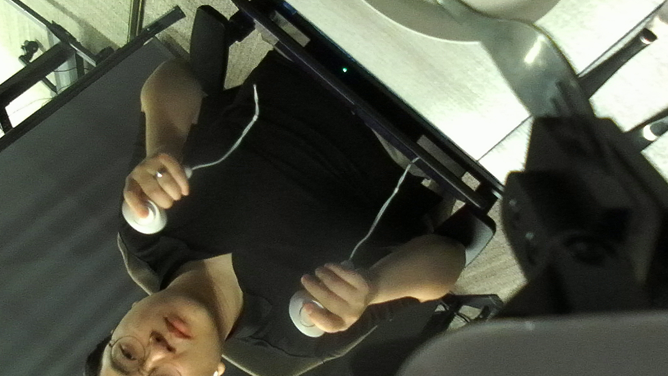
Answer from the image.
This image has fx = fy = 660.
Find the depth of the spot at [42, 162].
141.2 cm.

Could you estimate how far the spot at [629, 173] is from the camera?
13.5 cm.

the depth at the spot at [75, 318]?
133.2 cm.

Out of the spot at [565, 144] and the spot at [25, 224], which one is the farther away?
The spot at [25, 224].

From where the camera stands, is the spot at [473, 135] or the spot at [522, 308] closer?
The spot at [522, 308].

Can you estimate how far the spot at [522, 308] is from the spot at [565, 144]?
4.4 cm.

